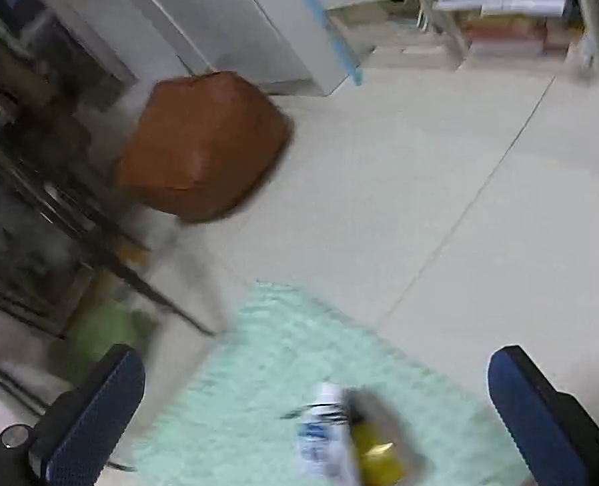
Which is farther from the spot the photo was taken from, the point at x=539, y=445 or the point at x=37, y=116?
the point at x=37, y=116
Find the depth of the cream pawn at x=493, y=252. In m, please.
can't see any cream pawn
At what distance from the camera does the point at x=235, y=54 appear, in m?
1.467 metres
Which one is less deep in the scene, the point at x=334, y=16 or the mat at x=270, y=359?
the mat at x=270, y=359
